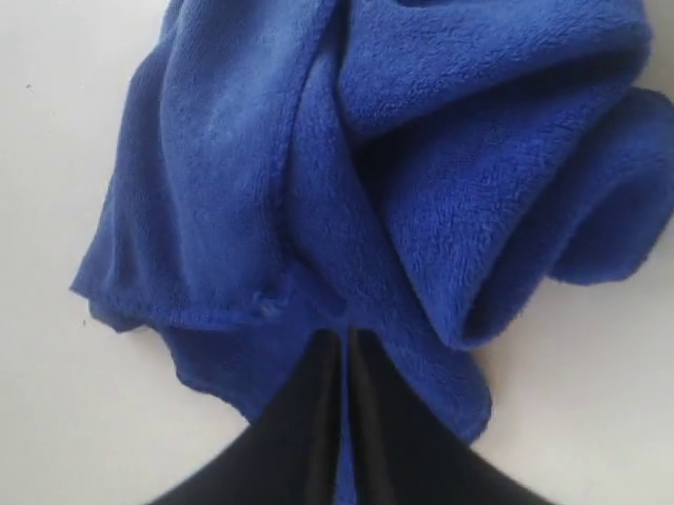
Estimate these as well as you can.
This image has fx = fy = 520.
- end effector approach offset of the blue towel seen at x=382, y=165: 0.056 m.
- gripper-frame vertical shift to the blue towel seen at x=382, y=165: Up by 0.034 m.
